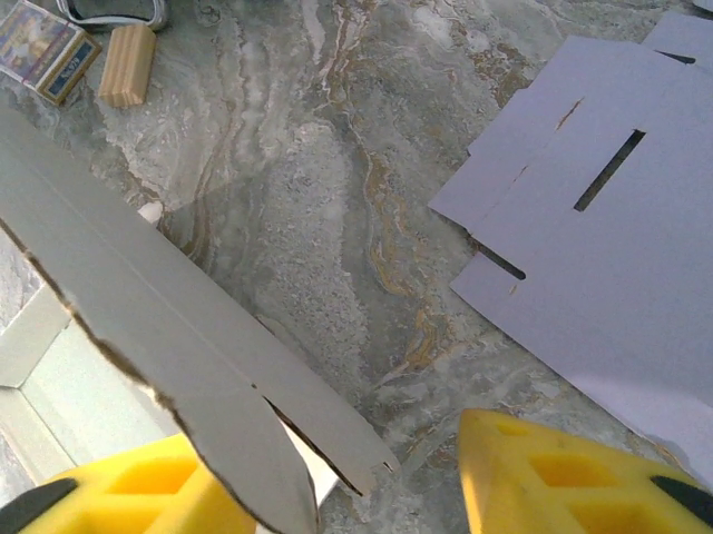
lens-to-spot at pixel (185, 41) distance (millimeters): 323
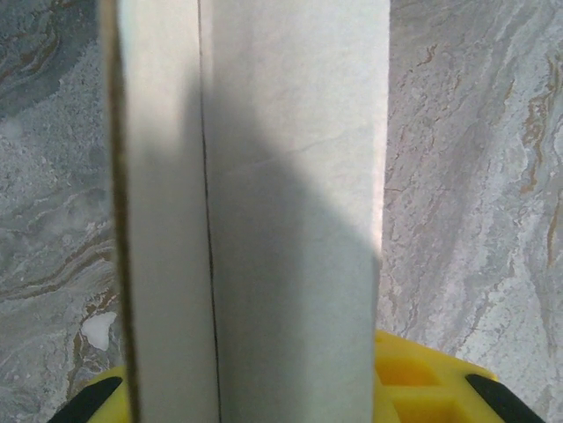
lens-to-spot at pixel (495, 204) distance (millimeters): 184
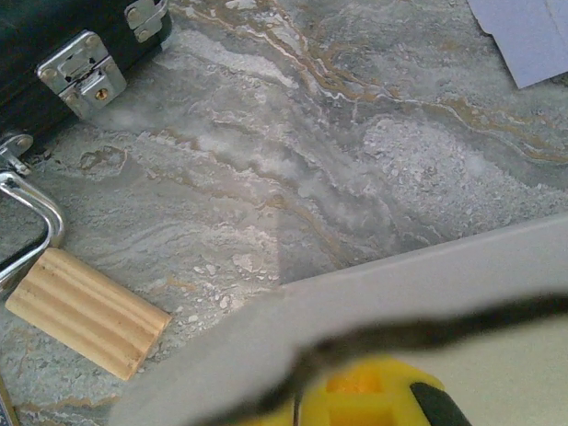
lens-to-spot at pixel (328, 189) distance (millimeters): 187
